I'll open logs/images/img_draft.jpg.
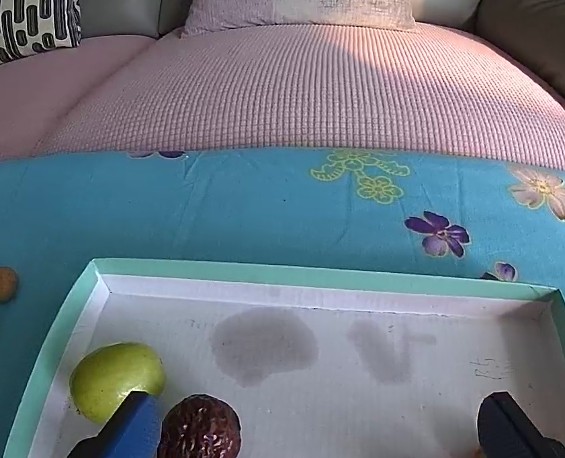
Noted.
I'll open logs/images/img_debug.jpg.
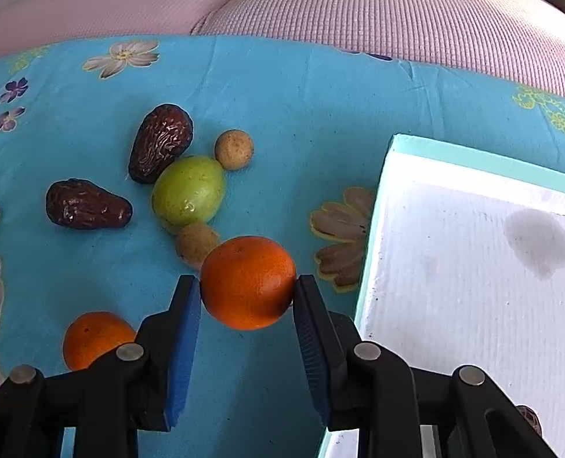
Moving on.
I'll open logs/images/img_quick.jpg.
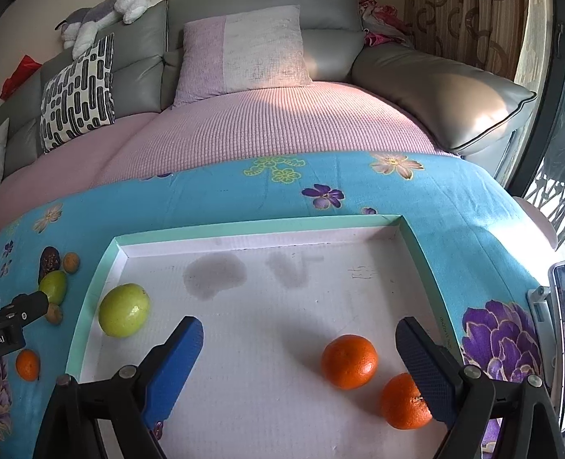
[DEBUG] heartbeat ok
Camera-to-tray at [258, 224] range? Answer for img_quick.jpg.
224 mm
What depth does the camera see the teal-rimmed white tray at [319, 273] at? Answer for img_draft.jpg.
229 mm
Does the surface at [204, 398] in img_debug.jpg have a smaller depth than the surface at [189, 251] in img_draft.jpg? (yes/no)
Yes
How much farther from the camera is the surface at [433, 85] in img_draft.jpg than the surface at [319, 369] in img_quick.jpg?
304 mm
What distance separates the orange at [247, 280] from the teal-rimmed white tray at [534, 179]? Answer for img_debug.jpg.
190 mm
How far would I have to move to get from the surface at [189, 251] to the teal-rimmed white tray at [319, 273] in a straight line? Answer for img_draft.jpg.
102 mm
